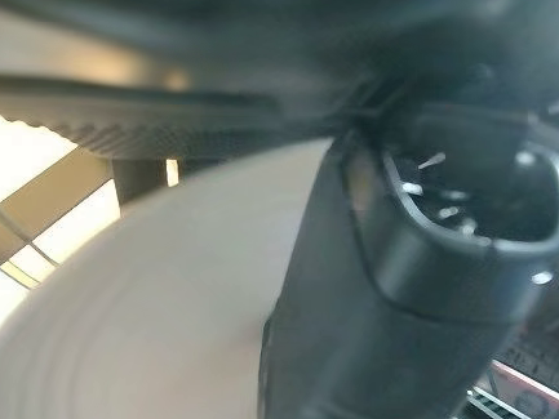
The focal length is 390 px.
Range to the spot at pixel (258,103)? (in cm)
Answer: Roughly 5.8 centimeters.
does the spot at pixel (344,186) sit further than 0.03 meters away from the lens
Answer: Yes
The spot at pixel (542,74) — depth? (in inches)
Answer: Roughly 2.2 inches.
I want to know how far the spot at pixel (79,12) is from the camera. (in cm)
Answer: I'd say 4.6 centimeters.
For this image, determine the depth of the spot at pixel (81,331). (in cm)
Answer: Maybe 9.8 centimeters.
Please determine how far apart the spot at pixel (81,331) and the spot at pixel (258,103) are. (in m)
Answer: Roughly 0.079 meters.
